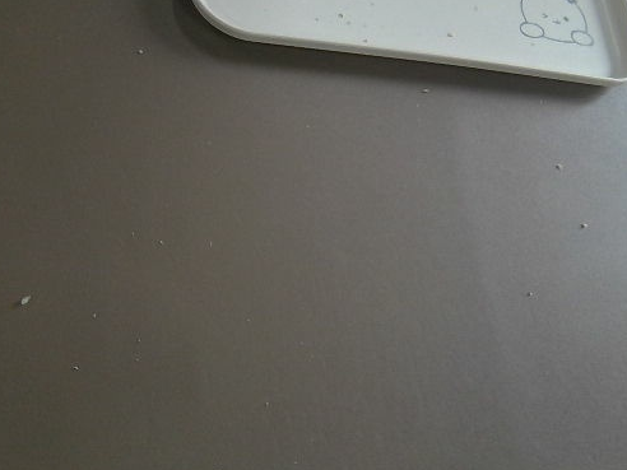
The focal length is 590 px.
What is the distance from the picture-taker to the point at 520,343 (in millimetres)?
318

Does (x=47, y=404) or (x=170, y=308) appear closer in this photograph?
(x=47, y=404)

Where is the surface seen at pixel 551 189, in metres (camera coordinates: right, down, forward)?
(0.143, -0.028, 0.357)

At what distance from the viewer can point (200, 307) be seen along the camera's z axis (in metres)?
0.27

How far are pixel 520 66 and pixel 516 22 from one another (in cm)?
4.5

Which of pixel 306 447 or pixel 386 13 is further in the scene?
pixel 386 13

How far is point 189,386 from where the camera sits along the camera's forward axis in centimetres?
26.1

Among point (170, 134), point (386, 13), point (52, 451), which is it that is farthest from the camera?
point (386, 13)

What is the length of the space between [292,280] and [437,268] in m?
0.08

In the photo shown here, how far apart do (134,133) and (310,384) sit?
0.15 metres

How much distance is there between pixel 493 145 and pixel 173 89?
0.19 meters

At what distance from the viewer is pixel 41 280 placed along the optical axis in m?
0.26

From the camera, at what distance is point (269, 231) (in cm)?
29.4

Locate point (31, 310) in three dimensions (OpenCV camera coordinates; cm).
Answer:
(-11.9, 3.2, 25.1)

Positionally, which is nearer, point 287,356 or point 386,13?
point 287,356

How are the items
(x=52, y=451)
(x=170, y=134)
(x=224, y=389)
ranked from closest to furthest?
(x=52, y=451) < (x=224, y=389) < (x=170, y=134)

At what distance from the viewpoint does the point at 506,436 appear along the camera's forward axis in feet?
0.98

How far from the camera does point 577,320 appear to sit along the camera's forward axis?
0.33 meters

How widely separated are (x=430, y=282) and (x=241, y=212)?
105mm

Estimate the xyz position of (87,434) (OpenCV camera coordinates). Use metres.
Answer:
(-0.092, 0.081, 0.244)

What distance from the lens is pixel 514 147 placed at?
35.8 cm

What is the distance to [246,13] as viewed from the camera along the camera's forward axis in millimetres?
327

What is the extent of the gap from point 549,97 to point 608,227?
9.1 centimetres
